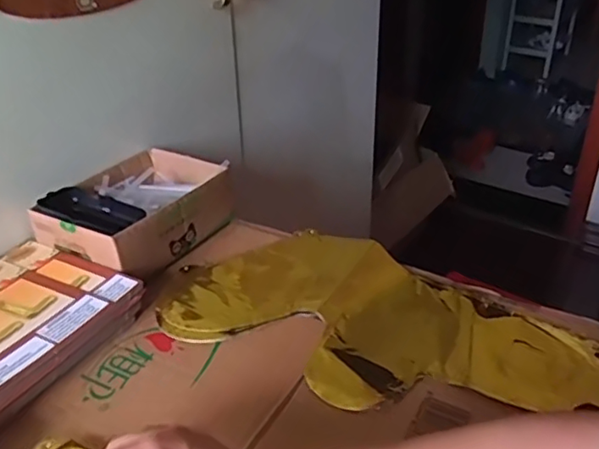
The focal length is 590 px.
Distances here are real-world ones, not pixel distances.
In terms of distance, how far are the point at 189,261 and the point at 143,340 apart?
0.482 feet

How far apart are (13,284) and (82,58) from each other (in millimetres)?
375

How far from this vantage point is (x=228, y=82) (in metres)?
0.903

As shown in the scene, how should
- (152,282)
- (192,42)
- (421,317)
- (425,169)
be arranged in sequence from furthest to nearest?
(425,169) > (192,42) > (152,282) > (421,317)

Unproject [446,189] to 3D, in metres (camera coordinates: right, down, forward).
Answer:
(0.573, -0.136, 2.251)

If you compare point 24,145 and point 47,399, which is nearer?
point 47,399

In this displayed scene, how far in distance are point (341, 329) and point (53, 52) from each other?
569mm

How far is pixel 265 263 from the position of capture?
0.678 metres

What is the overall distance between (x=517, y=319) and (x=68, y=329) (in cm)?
42.3

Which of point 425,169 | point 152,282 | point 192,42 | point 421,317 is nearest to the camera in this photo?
point 421,317

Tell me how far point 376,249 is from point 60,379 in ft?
1.096

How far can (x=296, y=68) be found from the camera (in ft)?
4.047

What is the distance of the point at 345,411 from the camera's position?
19.32 inches

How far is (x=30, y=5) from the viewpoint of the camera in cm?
59.6

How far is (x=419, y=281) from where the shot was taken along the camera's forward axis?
2.063 ft

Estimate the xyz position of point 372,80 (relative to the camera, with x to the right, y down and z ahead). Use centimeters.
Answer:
(15.9, -31.5, 127.4)

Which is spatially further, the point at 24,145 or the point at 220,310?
the point at 24,145

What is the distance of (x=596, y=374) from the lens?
507mm

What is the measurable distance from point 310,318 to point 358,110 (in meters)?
0.830

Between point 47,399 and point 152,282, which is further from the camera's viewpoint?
point 152,282

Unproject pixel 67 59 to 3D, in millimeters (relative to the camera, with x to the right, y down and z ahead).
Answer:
(-317, -227, 841)

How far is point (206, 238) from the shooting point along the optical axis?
0.723 m

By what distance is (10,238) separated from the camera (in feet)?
2.209
